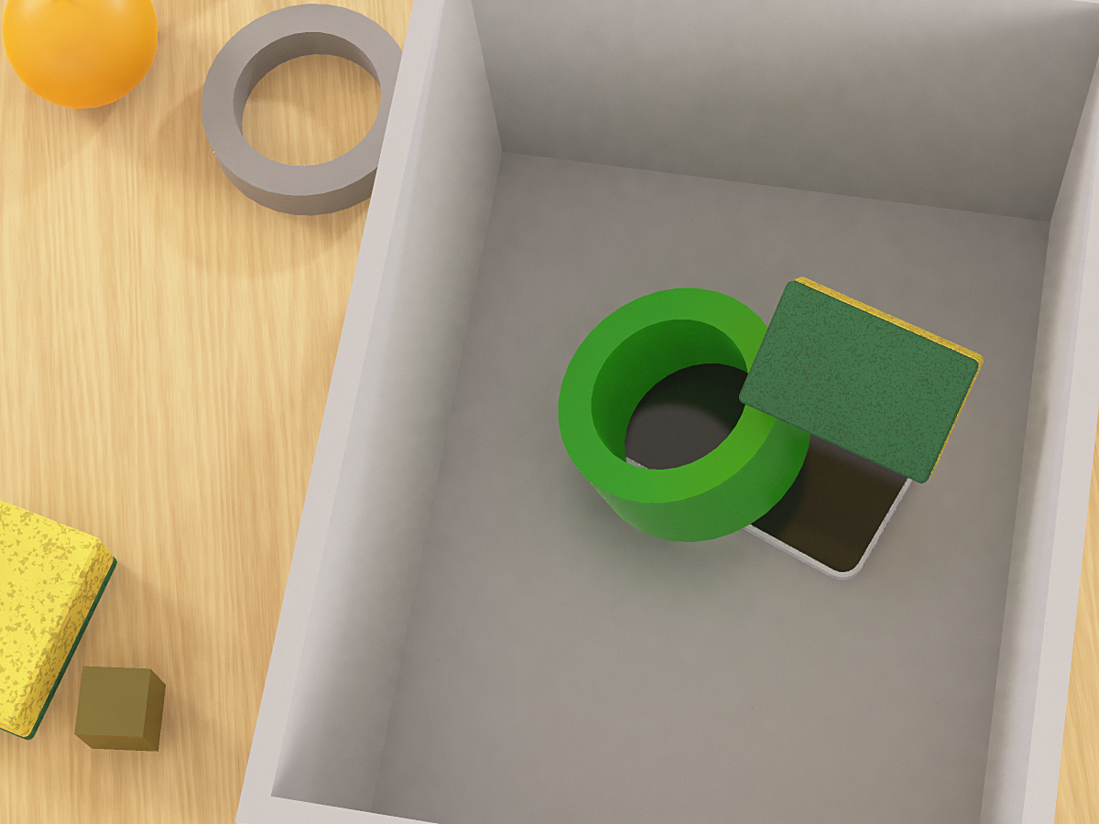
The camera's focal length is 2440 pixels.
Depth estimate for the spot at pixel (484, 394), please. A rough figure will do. About 1200 mm.
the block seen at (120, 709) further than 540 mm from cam Yes.
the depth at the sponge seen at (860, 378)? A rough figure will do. About 1056 mm.
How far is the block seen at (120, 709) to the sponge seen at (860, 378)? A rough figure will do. About 373 mm.
